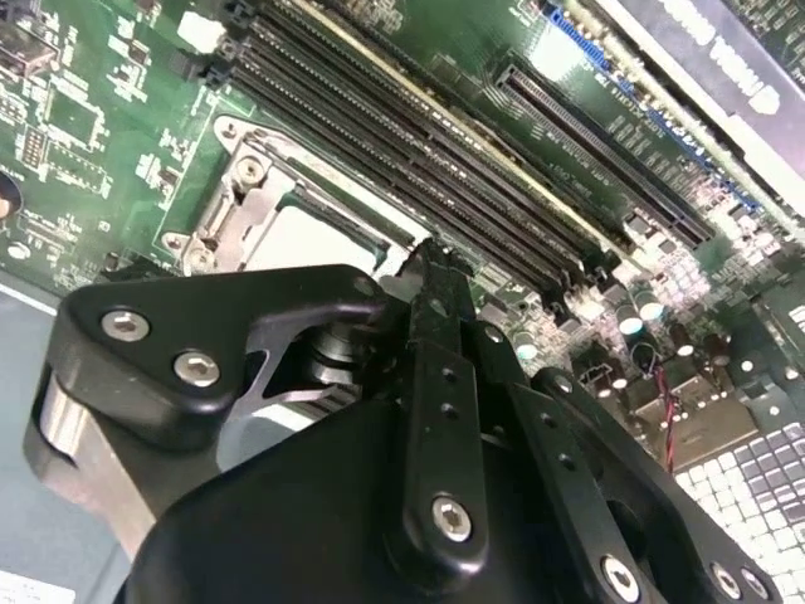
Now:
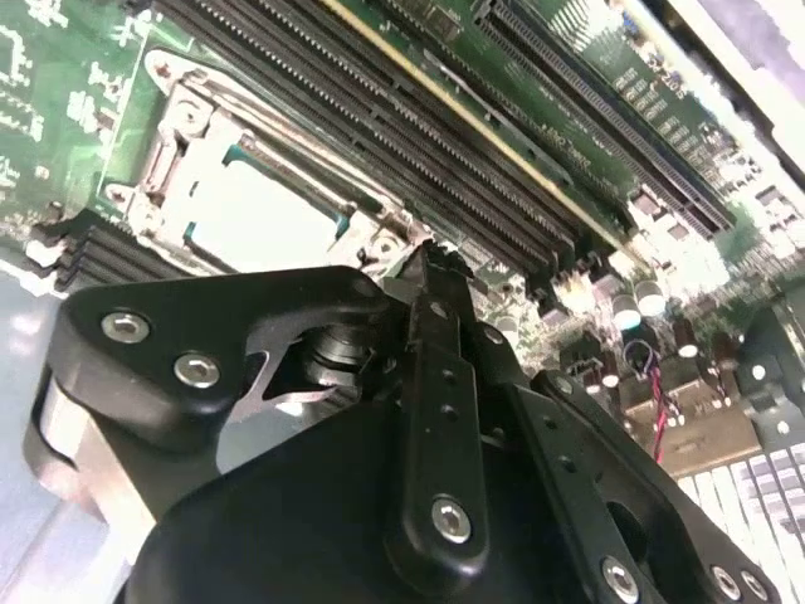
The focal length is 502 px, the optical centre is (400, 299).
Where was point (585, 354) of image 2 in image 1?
[595, 361]
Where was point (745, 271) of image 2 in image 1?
[726, 277]
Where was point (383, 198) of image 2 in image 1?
[415, 231]
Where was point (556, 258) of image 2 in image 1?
[567, 275]
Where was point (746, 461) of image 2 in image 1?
[747, 444]
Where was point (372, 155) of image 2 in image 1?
[408, 195]
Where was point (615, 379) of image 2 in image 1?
[624, 382]
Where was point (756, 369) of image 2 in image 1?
[744, 364]
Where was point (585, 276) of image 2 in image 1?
[594, 288]
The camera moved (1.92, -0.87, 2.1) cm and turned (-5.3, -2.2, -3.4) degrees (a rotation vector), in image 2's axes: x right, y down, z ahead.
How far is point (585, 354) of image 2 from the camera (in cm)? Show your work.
Match in image 1: (595, 361)
Lens distortion: small
Without the rotation = (595, 361) rotated by (5.3, 2.2, 3.4) degrees = (613, 327)
Parallax in x = 613 - 585 = 28 px
Pixels from centre = 613 - 400 = 213 px
Depth = (focal length * move right - pixels from centre * move ahead) / parallax = (502 * 1.92 - 213 * 2.1) / 28 = (963.84 - 447.3) / 28 = 516.54 / 28 = 18.4 cm
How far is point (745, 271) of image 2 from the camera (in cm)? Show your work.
Match in image 1: (726, 277)
Lens distortion: small
Without the rotation = (726, 277) rotated by (5.3, 2.2, 3.4) degrees = (759, 250)
Parallax in y = 250 - 271 = -21 px
Pixels from centre = 250 - 299 = -49 px
Depth = (focal length * move down - pixels from centre * move ahead) / parallax = (502 * (-0.87) - (-49) * 2.1) / (-21) = (-436.74 - (-102.9)) / (-21) = -333.84 / (-21) = 15.9 cm
